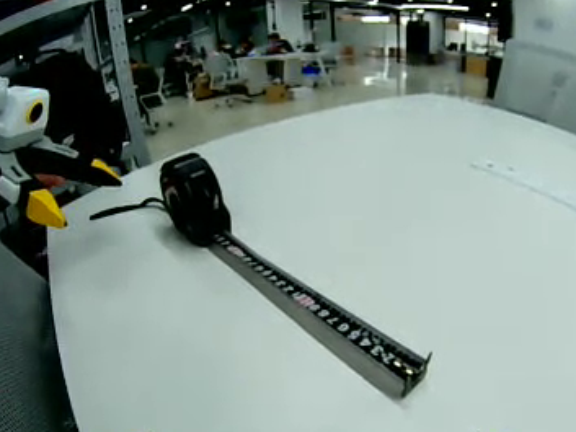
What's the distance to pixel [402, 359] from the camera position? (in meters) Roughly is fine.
The depth is 0.19 m.
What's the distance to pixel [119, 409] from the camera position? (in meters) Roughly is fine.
The depth is 0.19 m.
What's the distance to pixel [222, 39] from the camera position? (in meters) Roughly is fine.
The depth is 5.51 m.
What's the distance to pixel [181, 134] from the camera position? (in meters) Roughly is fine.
The depth is 3.62 m.
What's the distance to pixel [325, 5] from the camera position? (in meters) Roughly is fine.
The depth is 5.48 m.
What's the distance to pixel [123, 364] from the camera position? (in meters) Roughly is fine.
The depth is 0.22 m.
